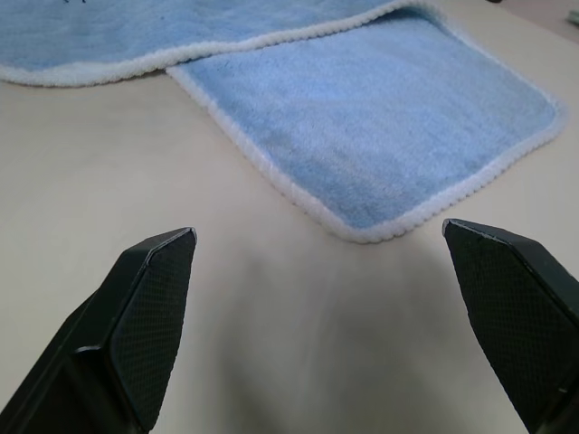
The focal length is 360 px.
How far does the surface at (499,67) lie from the point of view of this shot?
A. 27 cm B. 43 cm C. 68 cm
-> A
What's the distance from my viewpoint to the surface at (161,328)?
A. 12 cm B. 4 cm C. 7 cm D. 3 cm
-> C
Camera distance of the surface at (564,409)?
A. 2 cm B. 6 cm C. 3 cm D. 12 cm
-> B
What depth would a depth sensor at the camera report for the surface at (313,183)?
A. 17 cm B. 5 cm C. 10 cm D. 30 cm
-> A
Looking at this photo, is the surface at (468,271) or the surface at (107,109) farther from where the picture was taken?
A. the surface at (468,271) B. the surface at (107,109)
-> B
From the viewpoint of this shot, is the surface at (285,367) under 30 cm away?
A. Yes B. No
-> A
